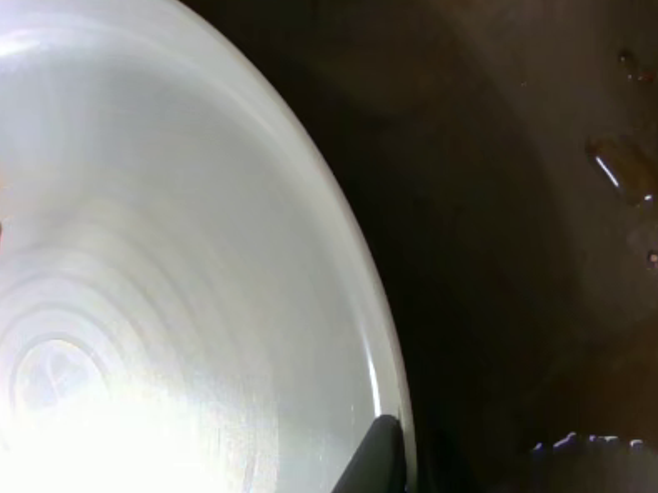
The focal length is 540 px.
The side of the gripper that the plate at x=140, y=365 is on is the left.
The z-distance from the camera to the plate at x=140, y=365 is 12.3 cm.
